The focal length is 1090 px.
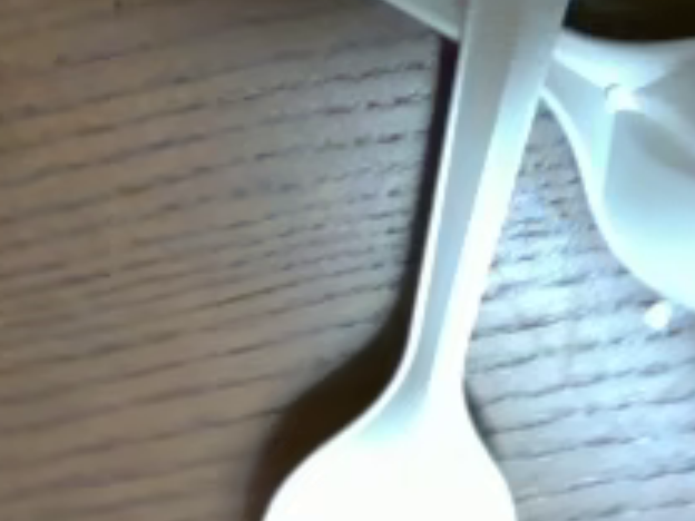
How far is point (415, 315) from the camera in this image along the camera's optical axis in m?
0.145

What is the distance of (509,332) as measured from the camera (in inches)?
6.00

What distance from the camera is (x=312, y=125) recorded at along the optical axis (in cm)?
13.8

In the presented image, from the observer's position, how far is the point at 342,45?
0.133 metres

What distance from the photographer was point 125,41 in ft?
0.438

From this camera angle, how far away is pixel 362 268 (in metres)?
0.148

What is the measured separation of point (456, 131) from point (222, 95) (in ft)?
0.097

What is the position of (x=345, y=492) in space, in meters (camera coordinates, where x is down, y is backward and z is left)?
(0.033, -0.156, 0.000)

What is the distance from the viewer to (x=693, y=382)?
0.156 metres

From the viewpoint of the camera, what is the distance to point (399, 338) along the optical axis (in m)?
0.153

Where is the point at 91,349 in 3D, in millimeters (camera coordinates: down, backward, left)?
(12, -154, 35)

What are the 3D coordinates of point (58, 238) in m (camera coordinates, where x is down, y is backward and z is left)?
(-0.003, -0.146, 0.037)

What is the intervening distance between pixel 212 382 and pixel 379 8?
59 mm

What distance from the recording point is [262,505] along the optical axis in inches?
6.56
